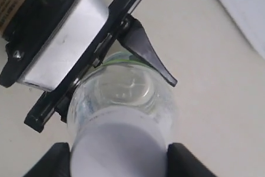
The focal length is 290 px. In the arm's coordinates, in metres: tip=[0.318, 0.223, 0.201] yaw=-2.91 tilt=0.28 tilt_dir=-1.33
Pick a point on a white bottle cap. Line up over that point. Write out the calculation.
White bottle cap: pixel (117, 167)
Going straight down, the gripper lands at: (114, 96)
Offset right in the image ≈ -0.002 m
Offset up in the image ≈ 0.006 m, after correcting for the viewing angle (in raw pixels, the point is below the landing spot)
Image right, in the arm's axes = (cos(yaw), sin(yaw)) = (cos(-2.91), sin(-2.91)) = (-0.973, -0.230)
Image up, in the arm's axes = (-sin(yaw), cos(yaw)) = (0.230, -0.973)
Move = offset right · image right + offset up · image up = -0.002 · (-0.973, -0.230) + 0.006 · (0.230, -0.973) = (0.003, -0.005) m
New position = tip + move = (0.318, 0.223) + (0.003, -0.005) = (0.321, 0.218) m
Distance to move = √(0.003² + (-0.005)²) = 0.006 m
Lined up already (within 0.02 m)? 0.006 < 0.02, so yes
